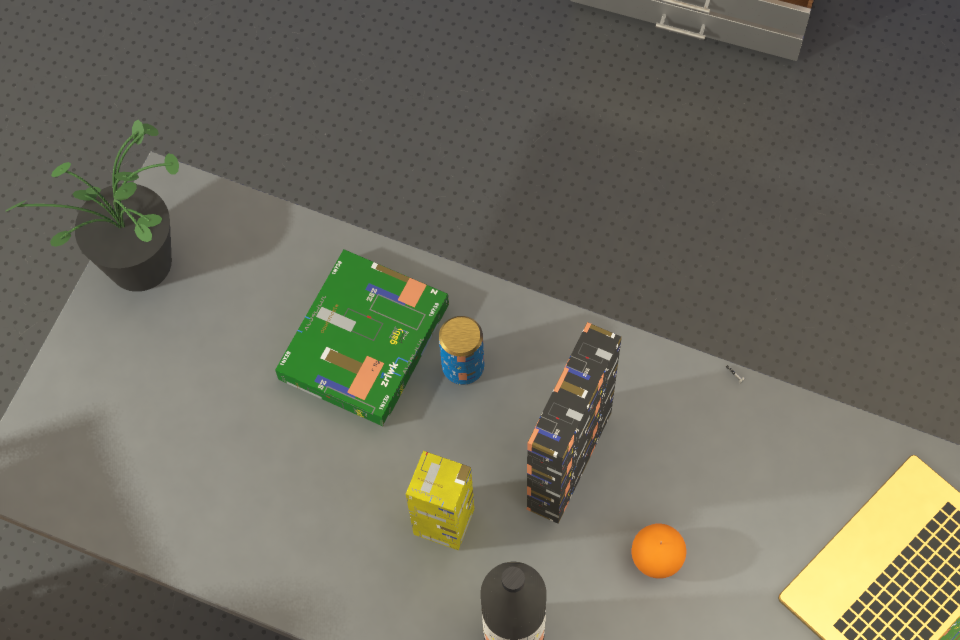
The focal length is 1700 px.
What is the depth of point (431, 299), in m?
2.648
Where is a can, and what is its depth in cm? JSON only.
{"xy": [461, 350], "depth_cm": 252.5}
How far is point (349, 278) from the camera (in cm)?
266.6
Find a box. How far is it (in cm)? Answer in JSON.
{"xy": [440, 500], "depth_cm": 235.4}
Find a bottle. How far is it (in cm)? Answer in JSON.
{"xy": [513, 603], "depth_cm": 221.6}
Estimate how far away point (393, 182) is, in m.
3.526
